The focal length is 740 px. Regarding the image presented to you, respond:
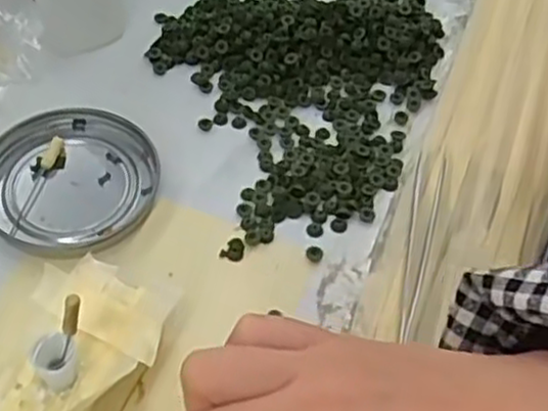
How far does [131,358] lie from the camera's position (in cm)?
25.1

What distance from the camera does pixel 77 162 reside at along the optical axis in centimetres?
34.1

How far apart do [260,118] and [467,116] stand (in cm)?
10.0

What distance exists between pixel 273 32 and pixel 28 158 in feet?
0.459

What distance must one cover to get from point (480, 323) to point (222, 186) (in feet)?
0.431

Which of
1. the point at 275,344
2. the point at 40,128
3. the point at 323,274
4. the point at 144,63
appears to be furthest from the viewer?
the point at 144,63

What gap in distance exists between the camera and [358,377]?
222mm

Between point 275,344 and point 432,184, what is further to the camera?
point 432,184

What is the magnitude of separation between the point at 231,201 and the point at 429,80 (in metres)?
0.127

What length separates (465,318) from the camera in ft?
0.862

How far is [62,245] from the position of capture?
1.022ft

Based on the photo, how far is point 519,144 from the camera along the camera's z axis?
1.188 feet

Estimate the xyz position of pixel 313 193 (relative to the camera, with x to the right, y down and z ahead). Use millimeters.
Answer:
(17, -5, 336)

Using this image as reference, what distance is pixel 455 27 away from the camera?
1.369 ft

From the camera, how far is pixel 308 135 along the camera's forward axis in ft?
1.180

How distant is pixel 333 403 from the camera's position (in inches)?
8.42

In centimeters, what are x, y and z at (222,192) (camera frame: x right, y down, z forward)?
(-2.4, -0.6, 33.8)

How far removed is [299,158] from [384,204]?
0.147ft

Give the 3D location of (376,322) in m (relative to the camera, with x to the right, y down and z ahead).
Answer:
(0.040, 0.046, 0.304)

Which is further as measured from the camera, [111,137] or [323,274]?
[111,137]

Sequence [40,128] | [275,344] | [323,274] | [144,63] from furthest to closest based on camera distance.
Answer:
[144,63], [40,128], [323,274], [275,344]

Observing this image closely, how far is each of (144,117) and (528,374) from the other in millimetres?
210

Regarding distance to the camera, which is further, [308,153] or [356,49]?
[356,49]
